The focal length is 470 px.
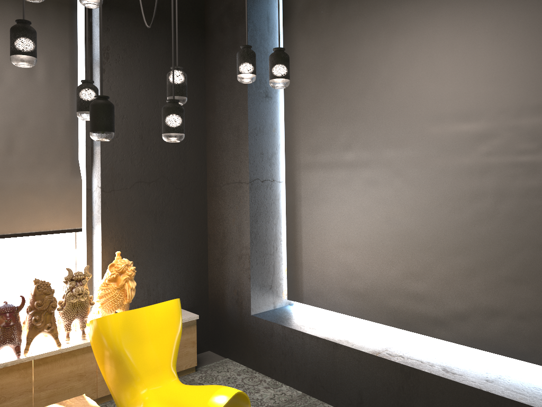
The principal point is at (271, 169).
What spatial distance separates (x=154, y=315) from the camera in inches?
128

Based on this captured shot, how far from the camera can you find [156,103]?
4.45 metres

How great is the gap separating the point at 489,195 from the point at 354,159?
45.4 inches

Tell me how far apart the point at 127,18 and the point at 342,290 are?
3104mm

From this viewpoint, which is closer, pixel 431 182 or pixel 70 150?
pixel 431 182

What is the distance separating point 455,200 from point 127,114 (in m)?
2.87

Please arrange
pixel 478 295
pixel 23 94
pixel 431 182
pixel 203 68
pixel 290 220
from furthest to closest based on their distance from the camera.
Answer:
pixel 203 68 → pixel 290 220 → pixel 23 94 → pixel 431 182 → pixel 478 295

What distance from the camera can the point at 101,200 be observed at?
4078 mm

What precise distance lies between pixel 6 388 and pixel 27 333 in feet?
1.20

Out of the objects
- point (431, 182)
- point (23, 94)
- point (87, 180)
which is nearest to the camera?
point (431, 182)

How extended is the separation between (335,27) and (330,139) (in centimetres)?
98

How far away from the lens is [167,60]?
4.55 metres

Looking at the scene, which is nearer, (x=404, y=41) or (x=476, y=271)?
(x=476, y=271)

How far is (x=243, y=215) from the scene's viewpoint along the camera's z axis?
14.3 ft

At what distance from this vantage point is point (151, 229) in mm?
4383

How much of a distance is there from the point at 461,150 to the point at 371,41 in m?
1.18

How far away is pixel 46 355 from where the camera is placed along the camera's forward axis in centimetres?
334

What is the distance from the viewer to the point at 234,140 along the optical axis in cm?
447

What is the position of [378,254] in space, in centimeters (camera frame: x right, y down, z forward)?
(86, 68, 377)

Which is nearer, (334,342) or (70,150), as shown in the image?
(334,342)

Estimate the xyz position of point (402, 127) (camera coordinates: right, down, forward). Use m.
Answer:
(1.01, -0.32, 3.60)

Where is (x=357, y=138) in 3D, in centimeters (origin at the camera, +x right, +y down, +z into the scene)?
(72, -26, 392)

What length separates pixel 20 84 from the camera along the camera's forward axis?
3870 mm
